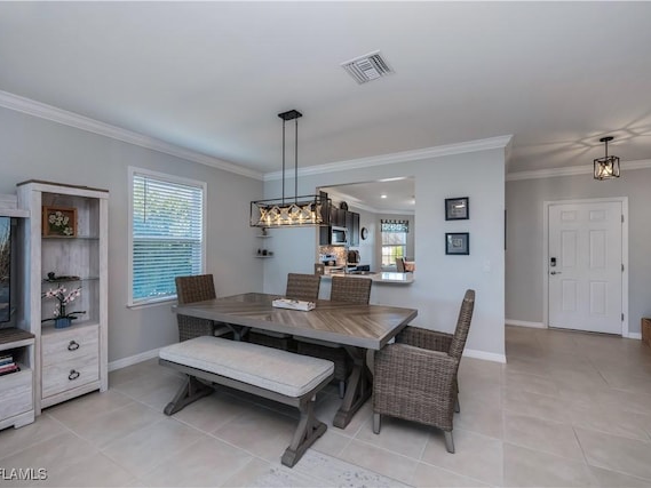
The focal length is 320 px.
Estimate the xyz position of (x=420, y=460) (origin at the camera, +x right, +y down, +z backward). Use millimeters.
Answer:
(609, 1380, -2000)

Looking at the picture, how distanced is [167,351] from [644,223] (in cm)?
643

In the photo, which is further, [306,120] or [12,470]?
[306,120]

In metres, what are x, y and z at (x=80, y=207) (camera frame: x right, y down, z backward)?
(-2.34, -0.35, -3.10)

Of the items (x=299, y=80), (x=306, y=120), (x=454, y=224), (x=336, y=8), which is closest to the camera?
(x=336, y=8)

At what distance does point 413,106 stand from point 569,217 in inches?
154

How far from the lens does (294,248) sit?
517 centimetres

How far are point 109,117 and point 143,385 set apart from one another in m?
2.63

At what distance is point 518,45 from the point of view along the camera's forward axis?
77.0 inches

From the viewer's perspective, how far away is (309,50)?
81.2 inches

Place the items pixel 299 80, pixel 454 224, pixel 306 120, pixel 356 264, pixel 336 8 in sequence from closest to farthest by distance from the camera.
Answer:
pixel 336 8 < pixel 299 80 < pixel 306 120 < pixel 454 224 < pixel 356 264

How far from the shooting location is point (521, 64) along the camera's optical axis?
2.16 metres

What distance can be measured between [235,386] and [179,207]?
278cm

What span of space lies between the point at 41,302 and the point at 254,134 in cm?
251

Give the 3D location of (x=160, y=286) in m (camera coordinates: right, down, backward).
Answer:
(-2.04, 0.53, -3.99)

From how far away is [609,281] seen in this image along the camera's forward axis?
477 centimetres

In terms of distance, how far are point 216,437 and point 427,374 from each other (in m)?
1.55

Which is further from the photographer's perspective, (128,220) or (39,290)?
(128,220)

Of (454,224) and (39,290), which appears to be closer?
(39,290)

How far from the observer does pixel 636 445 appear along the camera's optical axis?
2.08 meters

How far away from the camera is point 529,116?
2.98 meters

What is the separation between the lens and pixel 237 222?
497 centimetres

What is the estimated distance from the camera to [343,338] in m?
2.15
